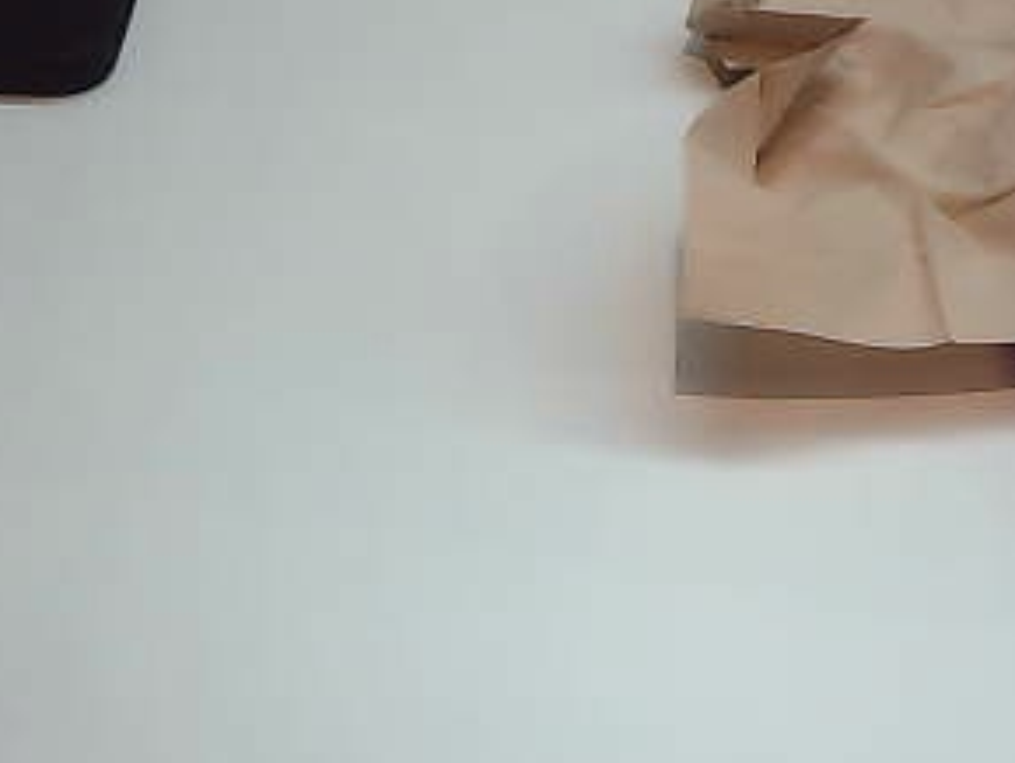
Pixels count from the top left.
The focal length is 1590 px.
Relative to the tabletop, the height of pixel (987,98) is 24 millimetres.
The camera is 300 millimetres above the tabletop.
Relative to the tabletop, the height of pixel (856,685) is 0 millimetres.
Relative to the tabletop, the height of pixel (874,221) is 32 millimetres.
